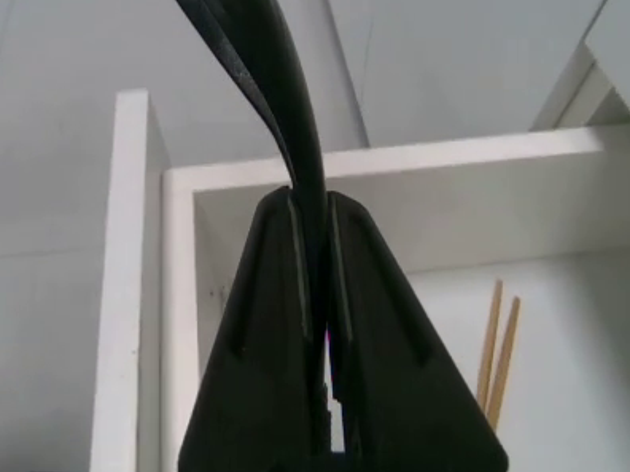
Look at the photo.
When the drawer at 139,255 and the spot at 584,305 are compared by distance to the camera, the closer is the drawer at 139,255.
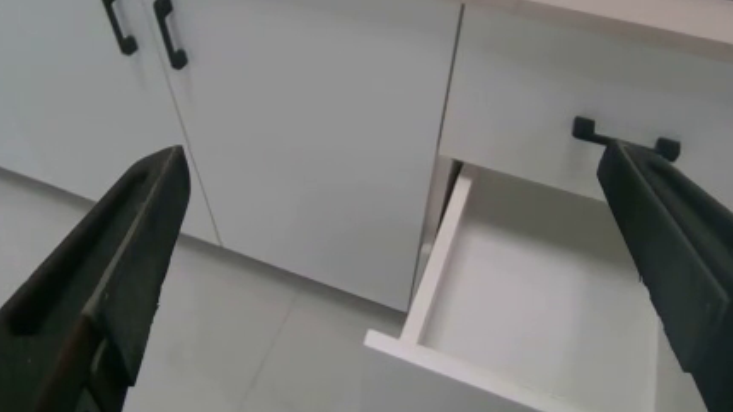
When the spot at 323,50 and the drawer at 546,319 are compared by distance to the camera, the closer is the spot at 323,50.
